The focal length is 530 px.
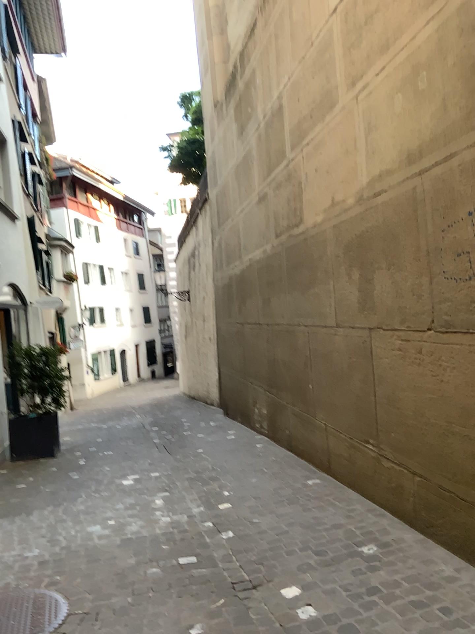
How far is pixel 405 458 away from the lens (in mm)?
3395

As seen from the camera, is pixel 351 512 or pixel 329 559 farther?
pixel 351 512

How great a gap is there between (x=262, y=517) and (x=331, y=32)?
372 cm

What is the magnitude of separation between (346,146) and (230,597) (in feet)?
10.2

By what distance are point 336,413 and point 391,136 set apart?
2.36m

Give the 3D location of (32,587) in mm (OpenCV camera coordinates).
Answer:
(-1208, 1636, 3111)

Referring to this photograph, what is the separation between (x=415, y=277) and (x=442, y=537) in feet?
4.94

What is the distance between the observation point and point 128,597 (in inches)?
113

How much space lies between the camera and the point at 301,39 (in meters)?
4.72

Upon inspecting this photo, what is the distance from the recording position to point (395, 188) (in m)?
3.27

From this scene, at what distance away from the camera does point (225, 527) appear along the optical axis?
3781mm

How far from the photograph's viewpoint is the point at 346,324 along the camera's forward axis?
13.8ft

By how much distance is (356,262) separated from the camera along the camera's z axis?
3.94 meters

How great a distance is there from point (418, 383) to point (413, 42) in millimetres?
1961

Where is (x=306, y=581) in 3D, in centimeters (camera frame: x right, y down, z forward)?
(38, 146, 282)

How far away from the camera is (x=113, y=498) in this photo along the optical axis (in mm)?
4707

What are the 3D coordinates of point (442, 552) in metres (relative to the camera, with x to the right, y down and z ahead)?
(1.15, 1.35, 2.94)

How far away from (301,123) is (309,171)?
0.48 meters

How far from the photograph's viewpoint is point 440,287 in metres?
2.88
